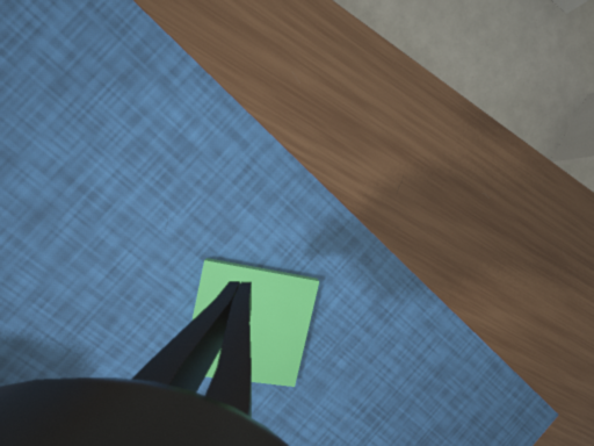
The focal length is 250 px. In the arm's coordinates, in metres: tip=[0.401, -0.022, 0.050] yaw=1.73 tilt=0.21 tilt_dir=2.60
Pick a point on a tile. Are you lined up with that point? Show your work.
Tile: at (270, 316)
Going straight down, the gripper lands at: (247, 264)
Error right in the image ≈ 0.018 m
Error up in the image ≈ -0.036 m
Image right, in the arm's axes = (cos(yaw), sin(yaw)) = (cos(1.73), sin(1.73)) = (-0.159, 0.987)
Image up, in the arm's axes = (-sin(yaw), cos(yaw)) = (-0.987, -0.159)
Move = error right * image right + error up * image up = 0.018 * (-0.159, 0.987) + (-0.036) * (-0.987, -0.159) = (0.033, 0.023) m
New position = tip + move = (0.401, -0.022) + (0.033, 0.023) = (0.434, 0.001) m
Distance to move = sqrt(0.033^2 + 0.023^2) = 0.040 m
Lined up (within 0.02 m)? 0.040 >= 0.02, so no
